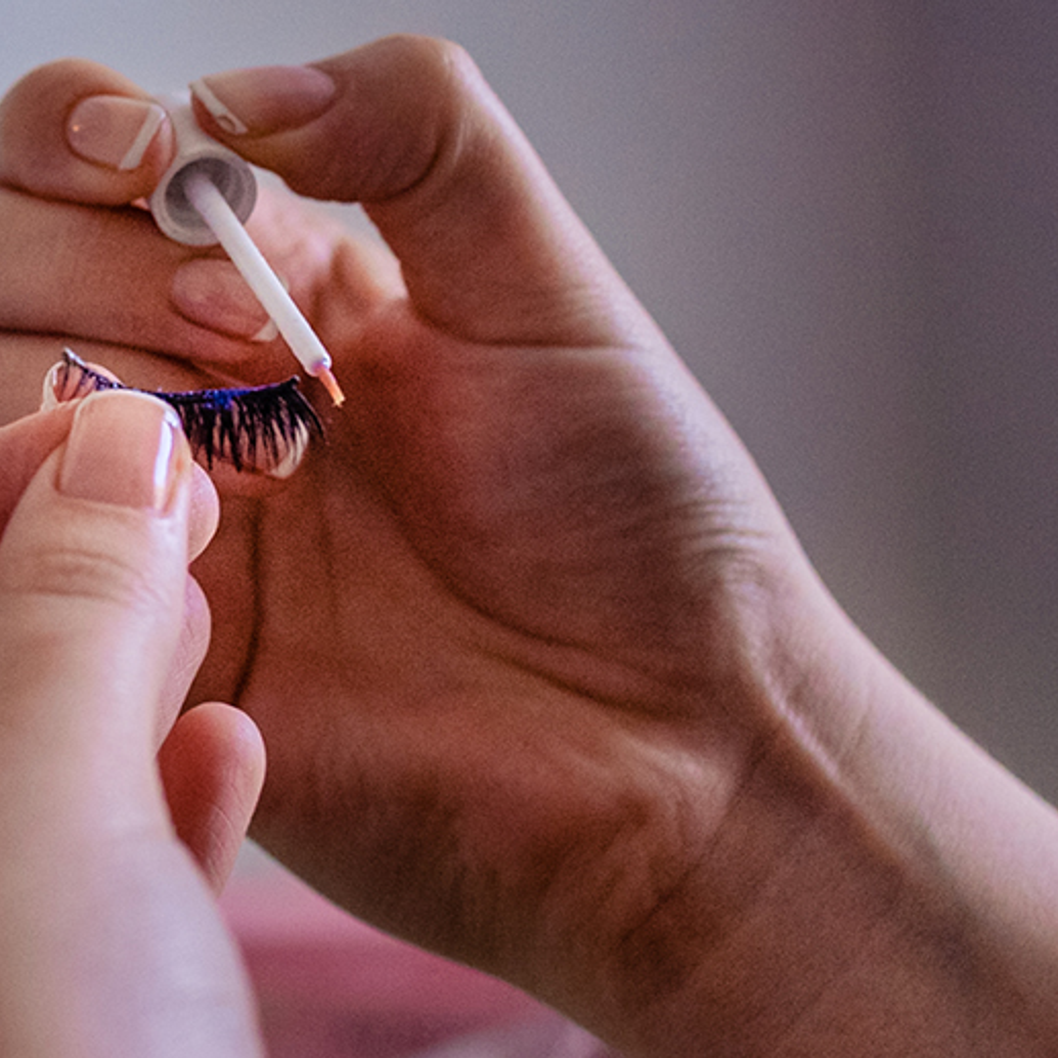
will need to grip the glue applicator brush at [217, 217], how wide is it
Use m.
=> 0.012 m
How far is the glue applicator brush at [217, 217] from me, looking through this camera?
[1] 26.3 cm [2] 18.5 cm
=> 1
